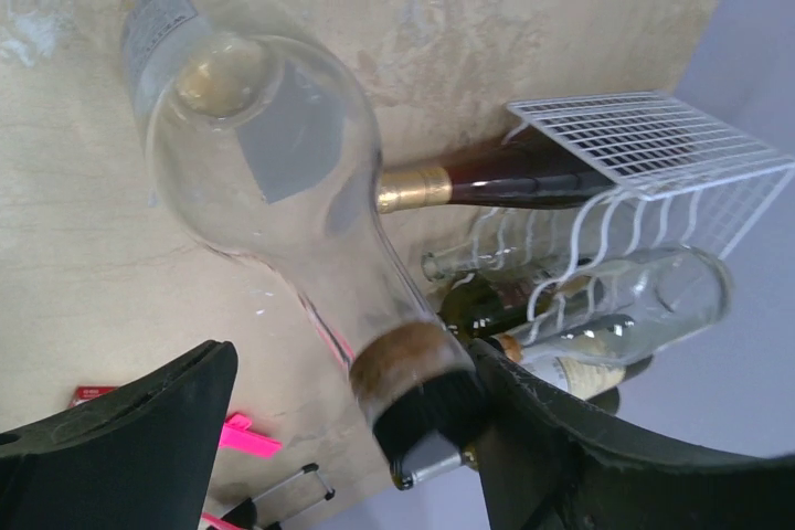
Query: Starting from the middle of the photo, should the arm slide left or right to touch the rack seen at (700, 177)?
Result: Right.
Query: Should someone behind the camera, looking the same way, grab the rack seen at (700, 177) with their right or left hand if they want to reach across their body?
Result: Left.
